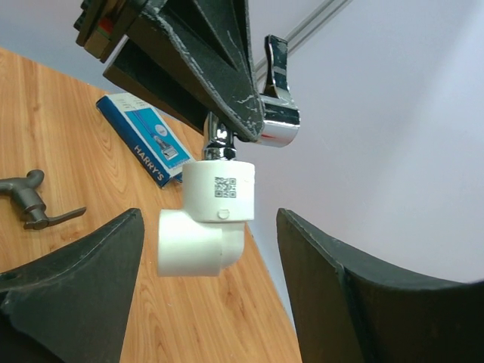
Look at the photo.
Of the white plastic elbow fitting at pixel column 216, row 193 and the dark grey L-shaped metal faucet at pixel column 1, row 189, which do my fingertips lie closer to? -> the white plastic elbow fitting
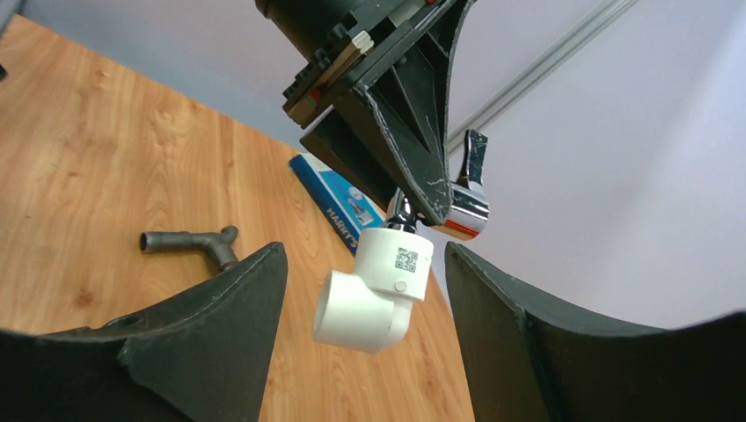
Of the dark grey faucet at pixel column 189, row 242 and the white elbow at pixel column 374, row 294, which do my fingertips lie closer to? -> the white elbow
